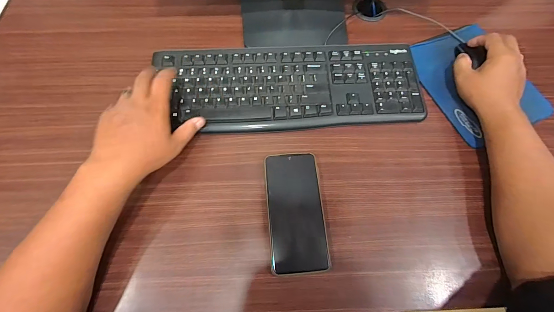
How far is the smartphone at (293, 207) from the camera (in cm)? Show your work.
Edges: (295, 153), (302, 273)
True size across the view ≈ 16.8 cm
Size in the image = √((302 - 295)² + (273 - 153)²) = 120 px
Focal length ≈ 270 px
Depth = focal length · true size / size in the image = 270 · 16.8 / 120 = 37.8 cm
